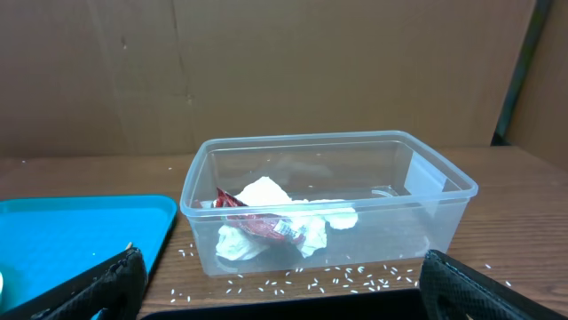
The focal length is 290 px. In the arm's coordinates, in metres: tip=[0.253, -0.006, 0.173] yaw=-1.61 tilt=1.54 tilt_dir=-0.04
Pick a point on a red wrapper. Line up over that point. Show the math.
Red wrapper: pixel (267, 226)
Going straight down, the gripper lands: below the picture
Error right in the picture: about -0.016 m
Error up in the picture: about 0.164 m
Picture right, in the arm's axes = (cos(yaw), sin(yaw)) = (cos(-1.61), sin(-1.61)) = (-0.039, -0.999)
Picture up, in the arm's axes = (-sin(yaw), cos(yaw)) = (0.999, -0.039)
Move = error right * picture right + error up * picture up = -0.016 * (-0.039, -0.999) + 0.164 * (0.999, -0.039) = (0.164, 0.010) m
New position = tip + move = (0.253, -0.006) + (0.164, 0.010) = (0.417, 0.004) m
Distance to move = sqrt(0.164^2 + 0.010^2) = 0.164 m
Lined up before moving (within 0.02 m)? 0.164 >= 0.02, so no
